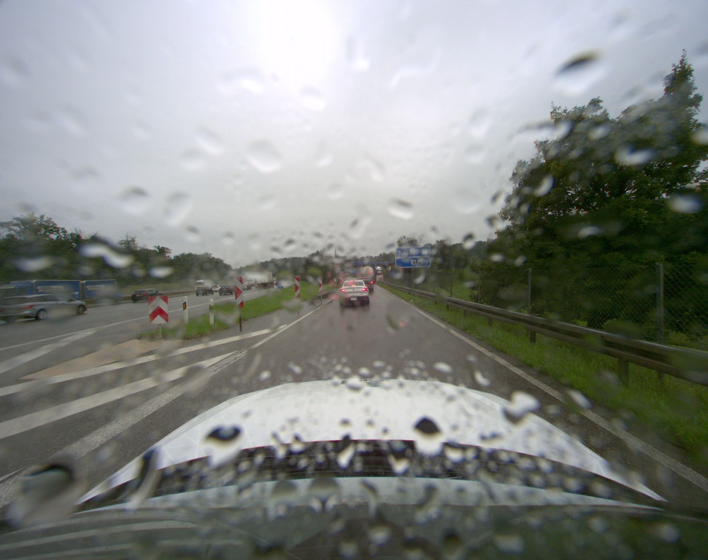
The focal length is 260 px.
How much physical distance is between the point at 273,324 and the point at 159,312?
3.27m

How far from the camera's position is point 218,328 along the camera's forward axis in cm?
858

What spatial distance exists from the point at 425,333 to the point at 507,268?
14.6ft

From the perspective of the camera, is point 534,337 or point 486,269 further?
point 486,269

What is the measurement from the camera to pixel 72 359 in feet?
17.6

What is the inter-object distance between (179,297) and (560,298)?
416 inches

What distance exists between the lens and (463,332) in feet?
23.7

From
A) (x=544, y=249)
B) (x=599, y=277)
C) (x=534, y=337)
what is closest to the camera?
(x=534, y=337)

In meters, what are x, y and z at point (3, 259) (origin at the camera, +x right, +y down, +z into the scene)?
(-104.74, -5.55, 78.09)

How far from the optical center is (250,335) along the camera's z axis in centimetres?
785

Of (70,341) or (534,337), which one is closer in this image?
(534,337)

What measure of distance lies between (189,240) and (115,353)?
3.28 metres

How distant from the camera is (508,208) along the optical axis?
952 cm

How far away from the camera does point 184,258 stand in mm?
7605

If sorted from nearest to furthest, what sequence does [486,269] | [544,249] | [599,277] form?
[599,277]
[544,249]
[486,269]

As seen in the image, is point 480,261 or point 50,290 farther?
point 50,290

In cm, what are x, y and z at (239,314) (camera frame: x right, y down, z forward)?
(-562, 169, 1251)

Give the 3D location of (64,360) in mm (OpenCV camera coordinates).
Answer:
(-5896, 1626, 5309)

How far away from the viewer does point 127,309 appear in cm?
691

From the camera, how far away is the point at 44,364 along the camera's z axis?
5.10m

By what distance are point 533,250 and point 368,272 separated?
1639 inches

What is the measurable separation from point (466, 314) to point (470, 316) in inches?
7.6

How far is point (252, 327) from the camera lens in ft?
28.2
